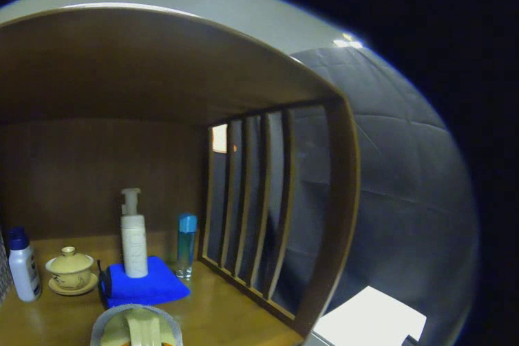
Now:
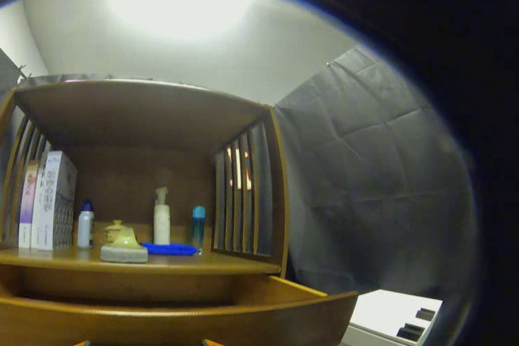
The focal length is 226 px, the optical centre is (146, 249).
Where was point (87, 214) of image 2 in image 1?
[20, 256]
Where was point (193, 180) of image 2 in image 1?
[175, 164]
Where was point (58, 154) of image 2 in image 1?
out of view
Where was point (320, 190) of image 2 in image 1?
[317, 164]
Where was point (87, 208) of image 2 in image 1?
[18, 244]
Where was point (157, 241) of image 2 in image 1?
[130, 269]
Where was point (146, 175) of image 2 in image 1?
[103, 161]
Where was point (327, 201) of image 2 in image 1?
[325, 179]
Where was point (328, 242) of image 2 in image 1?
[321, 225]
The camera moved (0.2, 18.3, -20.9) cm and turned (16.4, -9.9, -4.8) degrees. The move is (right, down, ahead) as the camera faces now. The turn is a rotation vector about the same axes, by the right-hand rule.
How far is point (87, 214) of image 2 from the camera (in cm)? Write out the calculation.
In image 1: (20, 256)
Lens distortion: too large to triangulate
Depth: about 51.9 cm
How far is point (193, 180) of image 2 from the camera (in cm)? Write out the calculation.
In image 1: (175, 164)
Lens distortion: too large to triangulate
Depth: about 66.6 cm
